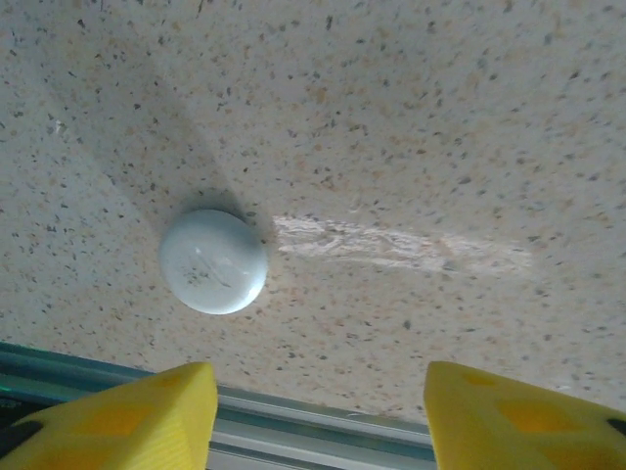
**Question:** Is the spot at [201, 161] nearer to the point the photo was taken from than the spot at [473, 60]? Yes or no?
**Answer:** no

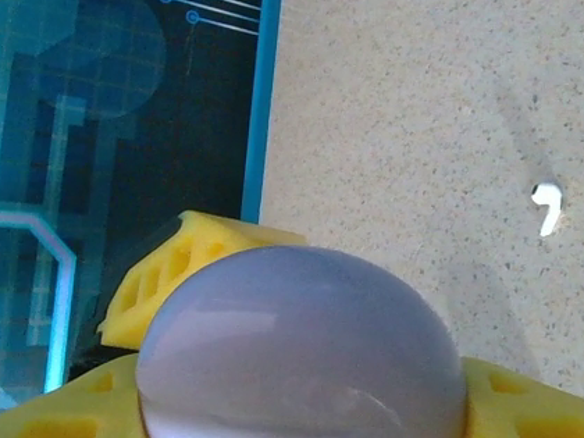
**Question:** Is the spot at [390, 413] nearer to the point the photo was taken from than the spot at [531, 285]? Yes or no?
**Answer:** yes

